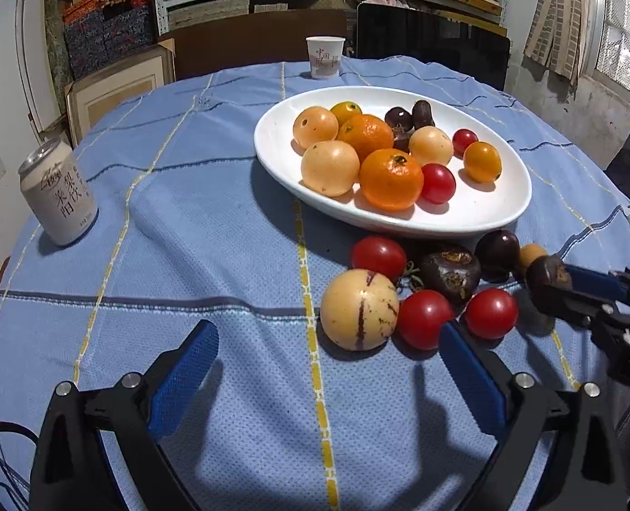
**Question:** Find the depth of the pale striped fruit at (359,309).
A: 12.0 centimeters
B: 24.4 centimeters
C: 34.8 centimeters
D: 17.1 centimeters
**Answer:** A

**Question:** Of the dark fruit at (545,281) and the paper cup at (325,57), which has the smaller depth?
A: the dark fruit
B: the paper cup
**Answer:** A

**Question:** How far away does the tomato at (423,318) sit from the point where this was shot?
A: 12.4 centimeters
B: 3.6 centimeters
C: 23.2 centimeters
D: 6.7 centimeters
**Answer:** A

**Question:** What's the depth to the surface at (411,209)?
A: 9.3 centimeters
B: 19.3 centimeters
**Answer:** B

**Question:** Work out how far the surface at (535,336) is from the camera's viewpoint.
A: 13.0 centimeters
B: 30.6 centimeters
C: 47.0 centimeters
D: 20.0 centimeters
**Answer:** A

